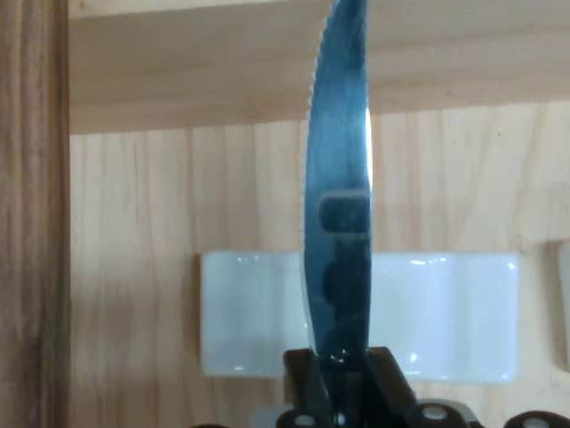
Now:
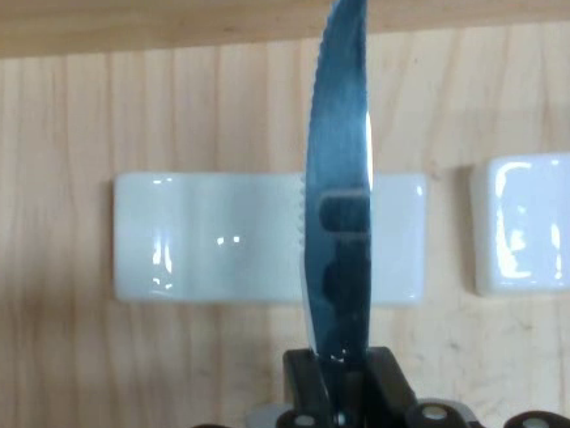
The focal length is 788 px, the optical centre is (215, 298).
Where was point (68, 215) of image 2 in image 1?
[151, 289]
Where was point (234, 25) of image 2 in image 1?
hidden
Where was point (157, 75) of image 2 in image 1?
[238, 150]
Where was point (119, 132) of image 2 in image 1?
[201, 207]
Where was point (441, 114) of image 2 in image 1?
[526, 188]
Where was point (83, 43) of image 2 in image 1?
[166, 122]
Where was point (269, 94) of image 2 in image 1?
hidden
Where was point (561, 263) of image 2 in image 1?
out of view
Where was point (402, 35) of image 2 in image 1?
[484, 109]
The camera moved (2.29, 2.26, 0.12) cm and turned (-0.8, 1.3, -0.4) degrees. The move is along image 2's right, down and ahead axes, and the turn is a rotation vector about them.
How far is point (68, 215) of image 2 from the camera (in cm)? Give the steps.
In image 1: (151, 289)
Lens distortion: small
With the camera's turn undone = (151, 289) rotated by (0.8, -1.3, 0.4) degrees = (133, 277)
Disparity in x = 133 - 68 = 65 px
Pixels from centre = 133 - 215 = -82 px
Depth = (focal length * move right - pixels from centre * move ahead) / disparity = (788 * 2.29 - (-82) * 0.12) / 65 = (1804.52 - (-9.84)) / 65 = 1814.36 / 65 = 27.9 cm
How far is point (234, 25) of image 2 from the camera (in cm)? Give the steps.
In image 1: hidden, so can't triangulate
Estimated depth ≈ 27.0 cm
